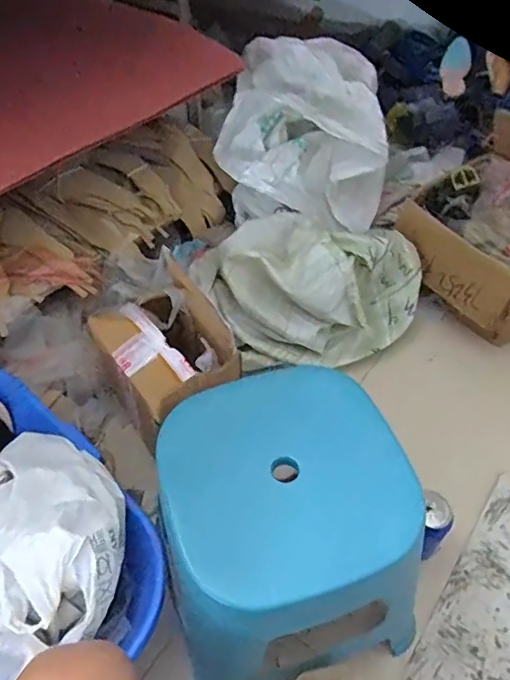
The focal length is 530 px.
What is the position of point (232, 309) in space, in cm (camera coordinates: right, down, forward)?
(-4.1, -5.6, 96.6)

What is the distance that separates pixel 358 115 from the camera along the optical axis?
4.203 feet

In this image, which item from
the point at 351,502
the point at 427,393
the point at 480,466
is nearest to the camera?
the point at 351,502

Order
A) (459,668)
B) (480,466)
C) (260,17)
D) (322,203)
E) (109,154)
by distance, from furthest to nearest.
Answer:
(260,17) → (322,203) → (109,154) → (480,466) → (459,668)

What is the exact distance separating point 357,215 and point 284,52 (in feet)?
1.46

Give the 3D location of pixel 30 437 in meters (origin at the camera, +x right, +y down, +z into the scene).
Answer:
(-0.297, 0.129, 0.703)

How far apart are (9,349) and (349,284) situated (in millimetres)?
608

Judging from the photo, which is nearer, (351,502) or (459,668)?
(351,502)

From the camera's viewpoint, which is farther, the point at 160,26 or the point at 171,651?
the point at 160,26

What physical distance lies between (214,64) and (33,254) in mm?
608

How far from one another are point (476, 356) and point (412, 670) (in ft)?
1.89

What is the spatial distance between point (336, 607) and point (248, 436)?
188mm

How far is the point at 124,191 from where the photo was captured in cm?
111.2

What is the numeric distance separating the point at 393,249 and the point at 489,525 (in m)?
0.53

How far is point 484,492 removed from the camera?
2.796ft

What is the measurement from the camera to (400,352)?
1.04m

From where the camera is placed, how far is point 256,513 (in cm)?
54.2

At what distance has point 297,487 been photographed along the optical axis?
1.811 ft

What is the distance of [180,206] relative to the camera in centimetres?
116.5

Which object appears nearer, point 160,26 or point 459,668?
point 459,668

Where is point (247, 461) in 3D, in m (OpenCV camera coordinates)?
(-0.008, 0.130, 0.569)

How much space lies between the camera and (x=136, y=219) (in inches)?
43.59

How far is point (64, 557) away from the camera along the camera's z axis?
513 millimetres
